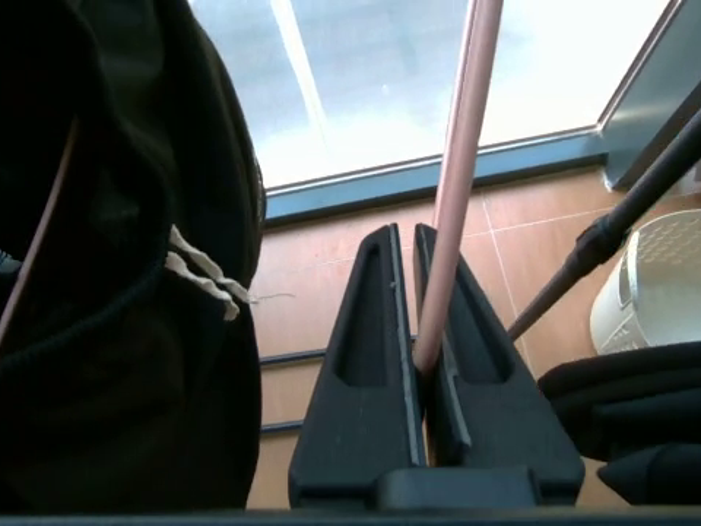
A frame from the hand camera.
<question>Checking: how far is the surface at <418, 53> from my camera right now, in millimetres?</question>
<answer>1015</answer>
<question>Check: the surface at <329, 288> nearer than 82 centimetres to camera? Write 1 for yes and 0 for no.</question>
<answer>0</answer>
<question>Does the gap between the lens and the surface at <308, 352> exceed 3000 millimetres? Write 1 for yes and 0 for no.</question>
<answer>0</answer>
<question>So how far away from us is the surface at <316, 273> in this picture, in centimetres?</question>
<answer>126.8</answer>
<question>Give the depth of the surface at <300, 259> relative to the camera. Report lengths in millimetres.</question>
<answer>1292</answer>
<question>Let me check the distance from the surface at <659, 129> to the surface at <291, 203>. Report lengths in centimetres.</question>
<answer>91.6</answer>
